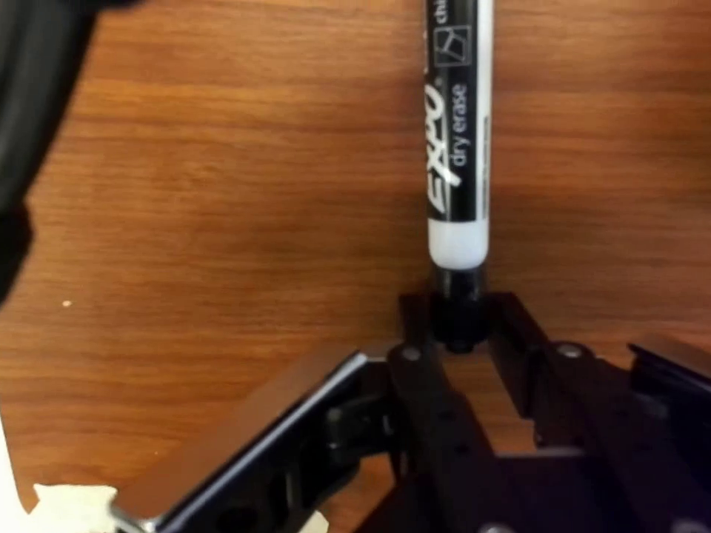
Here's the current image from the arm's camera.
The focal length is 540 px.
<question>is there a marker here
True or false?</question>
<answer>true</answer>
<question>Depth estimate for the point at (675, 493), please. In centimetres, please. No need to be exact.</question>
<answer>Depth: 8 centimetres.</answer>
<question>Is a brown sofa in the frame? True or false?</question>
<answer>false</answer>
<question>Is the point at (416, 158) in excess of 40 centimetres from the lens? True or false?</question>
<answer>false</answer>
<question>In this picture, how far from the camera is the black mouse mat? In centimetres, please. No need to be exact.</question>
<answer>I can't see the black mouse mat here.</answer>
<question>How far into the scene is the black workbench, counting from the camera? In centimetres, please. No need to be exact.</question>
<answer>This image doesn't seem to have a black workbench in it.</answer>
